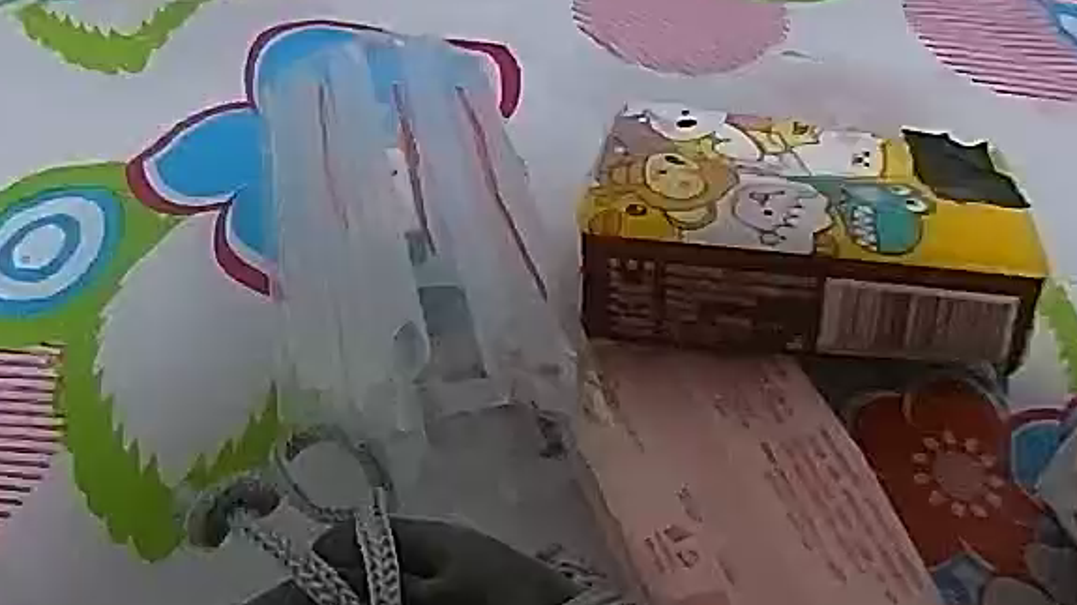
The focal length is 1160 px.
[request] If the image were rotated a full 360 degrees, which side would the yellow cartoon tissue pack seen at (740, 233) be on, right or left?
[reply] Right.
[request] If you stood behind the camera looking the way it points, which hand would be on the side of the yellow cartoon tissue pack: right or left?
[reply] Right.
